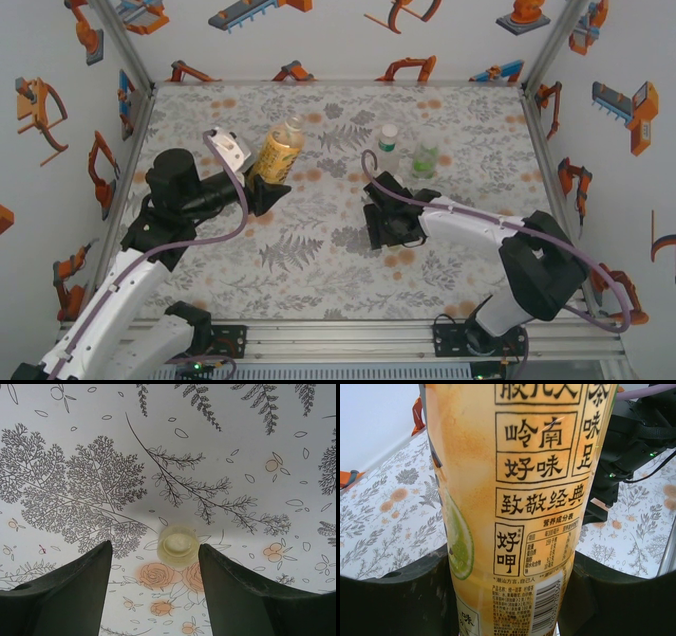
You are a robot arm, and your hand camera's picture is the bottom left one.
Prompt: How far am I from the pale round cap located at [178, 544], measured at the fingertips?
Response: Roughly 2.3 centimetres

